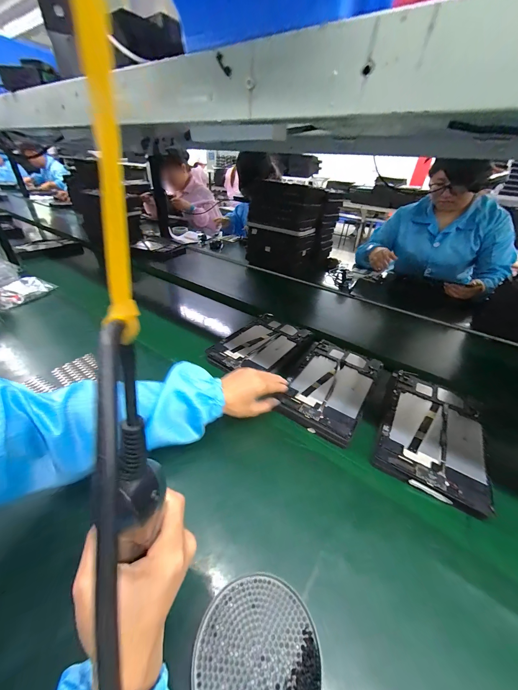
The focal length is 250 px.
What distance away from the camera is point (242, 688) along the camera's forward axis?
8.67 inches

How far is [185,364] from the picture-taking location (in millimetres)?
398

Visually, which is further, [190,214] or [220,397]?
[190,214]

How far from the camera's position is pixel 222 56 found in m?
0.213

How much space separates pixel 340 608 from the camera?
0.267 meters

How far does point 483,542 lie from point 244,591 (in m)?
0.306

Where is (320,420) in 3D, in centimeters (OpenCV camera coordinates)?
(10.5, 12.9, 43.0)

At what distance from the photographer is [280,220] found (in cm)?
94.9

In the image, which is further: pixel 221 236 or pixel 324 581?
pixel 221 236

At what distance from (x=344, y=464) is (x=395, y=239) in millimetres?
1046

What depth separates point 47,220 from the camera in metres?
1.764

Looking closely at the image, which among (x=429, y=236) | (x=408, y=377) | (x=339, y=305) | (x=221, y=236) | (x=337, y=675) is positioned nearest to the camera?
(x=337, y=675)

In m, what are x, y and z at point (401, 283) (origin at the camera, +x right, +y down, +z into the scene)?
(0.545, -0.235, 0.973)

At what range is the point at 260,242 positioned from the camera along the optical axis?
1015 mm

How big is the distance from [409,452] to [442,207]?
3.347 ft

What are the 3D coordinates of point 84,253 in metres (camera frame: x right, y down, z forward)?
(-0.787, -0.412, 1.142)

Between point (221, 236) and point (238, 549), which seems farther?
point (221, 236)

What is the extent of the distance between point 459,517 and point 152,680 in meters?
0.385

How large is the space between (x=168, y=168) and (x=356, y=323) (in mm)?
1707

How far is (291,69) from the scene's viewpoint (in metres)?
0.198

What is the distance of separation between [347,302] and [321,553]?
76.7 cm

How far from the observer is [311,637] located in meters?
0.243

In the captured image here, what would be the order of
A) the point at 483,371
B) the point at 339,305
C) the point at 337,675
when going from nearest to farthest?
the point at 337,675, the point at 483,371, the point at 339,305
